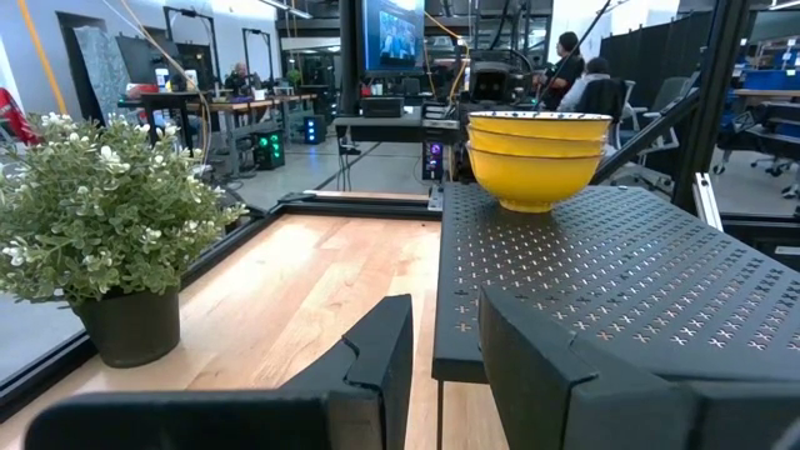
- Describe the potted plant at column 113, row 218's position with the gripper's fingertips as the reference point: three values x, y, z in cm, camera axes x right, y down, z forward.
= (-22.0, -2.7, 18.0)
